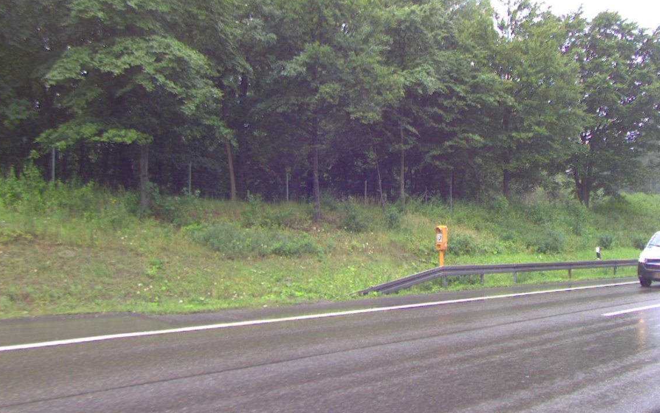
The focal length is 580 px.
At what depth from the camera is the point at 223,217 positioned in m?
19.3

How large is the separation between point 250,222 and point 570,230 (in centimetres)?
2142

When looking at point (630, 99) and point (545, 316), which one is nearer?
point (545, 316)

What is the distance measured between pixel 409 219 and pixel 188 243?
11632 millimetres

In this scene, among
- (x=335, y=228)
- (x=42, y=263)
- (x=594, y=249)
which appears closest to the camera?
(x=42, y=263)

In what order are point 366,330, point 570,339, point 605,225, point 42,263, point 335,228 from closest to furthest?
point 570,339
point 366,330
point 42,263
point 335,228
point 605,225

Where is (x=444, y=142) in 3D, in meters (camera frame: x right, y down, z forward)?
(5.86, -3.12, 30.08)

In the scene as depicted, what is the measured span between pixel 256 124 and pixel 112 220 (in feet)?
26.7

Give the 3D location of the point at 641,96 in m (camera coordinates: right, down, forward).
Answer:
(19.54, -6.60, 37.39)

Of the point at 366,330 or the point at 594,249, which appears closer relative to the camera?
the point at 366,330

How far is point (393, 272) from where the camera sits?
16940 mm

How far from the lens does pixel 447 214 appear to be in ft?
92.9

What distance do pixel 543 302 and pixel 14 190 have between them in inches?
580

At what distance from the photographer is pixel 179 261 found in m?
15.0

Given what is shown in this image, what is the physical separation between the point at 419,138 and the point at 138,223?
56.1 ft

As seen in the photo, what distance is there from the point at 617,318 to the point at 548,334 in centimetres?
281

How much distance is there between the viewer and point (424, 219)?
82.5 ft

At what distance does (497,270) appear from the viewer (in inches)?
788

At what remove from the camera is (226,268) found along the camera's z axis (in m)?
15.4

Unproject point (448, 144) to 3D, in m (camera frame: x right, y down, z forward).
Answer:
(5.94, -2.97, 29.48)

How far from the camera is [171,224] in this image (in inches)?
696

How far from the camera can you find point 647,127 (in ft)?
133

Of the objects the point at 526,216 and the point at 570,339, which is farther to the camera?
the point at 526,216
